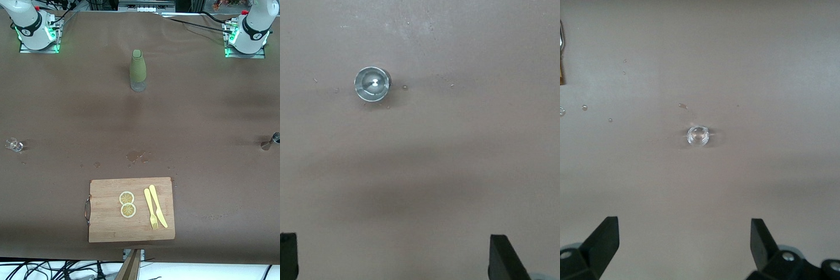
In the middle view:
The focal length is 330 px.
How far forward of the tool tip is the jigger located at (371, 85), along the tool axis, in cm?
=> 30.4
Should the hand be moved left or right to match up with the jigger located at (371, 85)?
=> left
